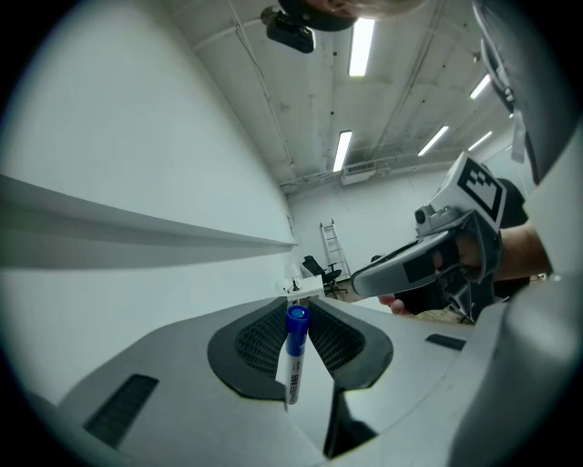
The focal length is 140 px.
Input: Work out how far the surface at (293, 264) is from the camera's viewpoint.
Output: ~1.72 m.
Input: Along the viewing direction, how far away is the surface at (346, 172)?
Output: ~3.41 m.
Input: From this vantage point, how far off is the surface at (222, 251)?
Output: ~0.84 m.
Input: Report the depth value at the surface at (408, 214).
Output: ~3.63 m.
